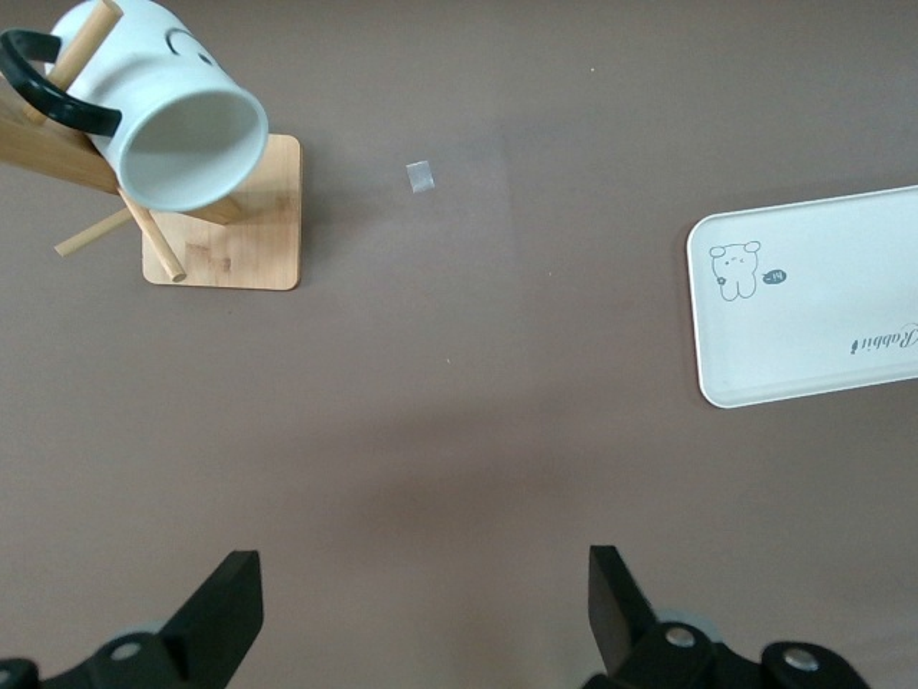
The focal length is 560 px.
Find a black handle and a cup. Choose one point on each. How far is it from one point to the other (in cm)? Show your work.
Black handle: pixel (23, 46), depth ≈ 26.1 cm
Cup: pixel (180, 135), depth ≈ 29.9 cm
Gap in the image plane ≈ 6.0 cm
Depth gap = 29.9 − 26.1 = 3.8 cm
Straight-line distance = √(gap in the image plane² + depth gap²) = √(6.0² + 3.8²) = 7.1 cm
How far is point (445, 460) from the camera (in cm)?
63.1
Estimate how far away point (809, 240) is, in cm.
62.3
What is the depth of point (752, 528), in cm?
66.1
